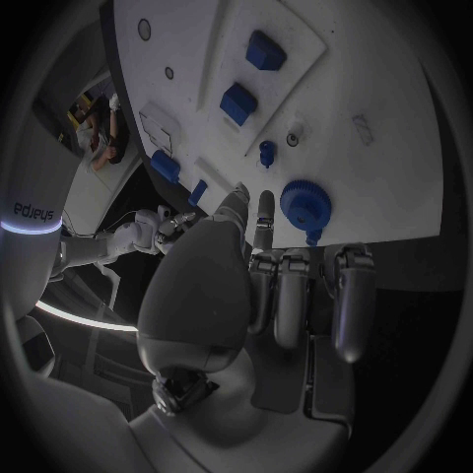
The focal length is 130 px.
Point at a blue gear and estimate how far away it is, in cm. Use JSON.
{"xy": [304, 204], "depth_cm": 12.5}
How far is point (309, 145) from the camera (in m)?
0.093
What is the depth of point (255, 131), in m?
0.104
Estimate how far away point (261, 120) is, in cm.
9.3
